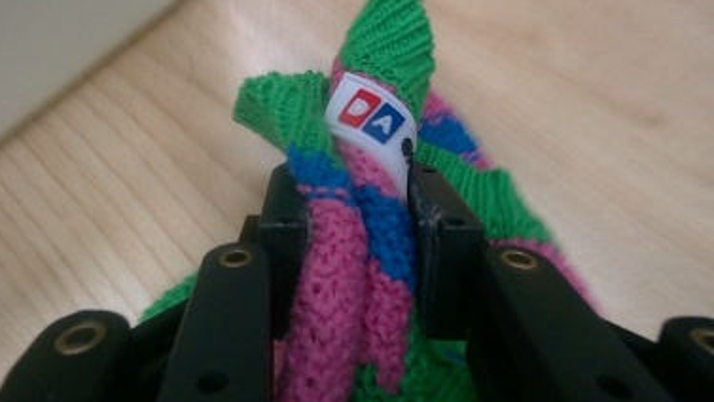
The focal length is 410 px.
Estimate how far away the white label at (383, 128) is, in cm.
9.7
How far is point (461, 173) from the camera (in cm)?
10.5
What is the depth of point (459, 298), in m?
0.076
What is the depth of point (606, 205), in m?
0.132
